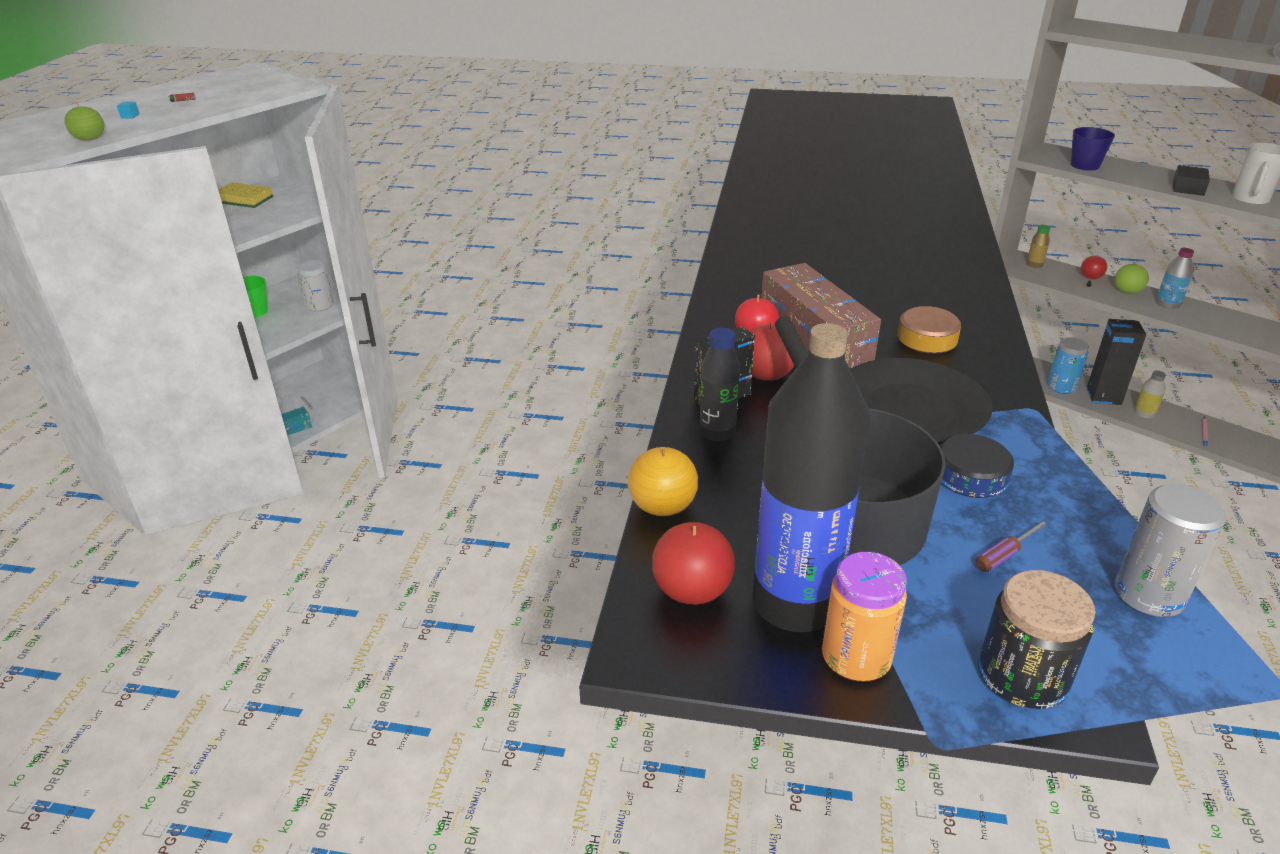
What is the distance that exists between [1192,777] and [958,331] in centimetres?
90.7

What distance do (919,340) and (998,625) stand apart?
0.59 metres

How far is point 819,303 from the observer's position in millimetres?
1320

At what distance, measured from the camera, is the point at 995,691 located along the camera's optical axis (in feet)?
2.79

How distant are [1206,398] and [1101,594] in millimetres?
1888

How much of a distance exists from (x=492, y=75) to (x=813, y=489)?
15.793ft

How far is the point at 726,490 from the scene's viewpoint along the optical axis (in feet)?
3.60

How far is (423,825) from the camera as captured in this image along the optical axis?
5.008 ft

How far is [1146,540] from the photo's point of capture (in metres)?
0.90

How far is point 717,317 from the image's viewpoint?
1.43m

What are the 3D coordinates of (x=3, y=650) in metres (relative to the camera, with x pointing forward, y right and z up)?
(1.835, -1.242, -0.436)

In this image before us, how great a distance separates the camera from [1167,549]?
0.88 meters

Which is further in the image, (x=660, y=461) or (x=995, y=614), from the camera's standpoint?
(x=660, y=461)

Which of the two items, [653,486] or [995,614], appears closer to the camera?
[995,614]

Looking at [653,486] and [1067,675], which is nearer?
[1067,675]

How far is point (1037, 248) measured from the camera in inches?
95.52

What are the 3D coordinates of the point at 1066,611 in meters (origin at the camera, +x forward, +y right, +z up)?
(0.800, 0.363, -0.157)
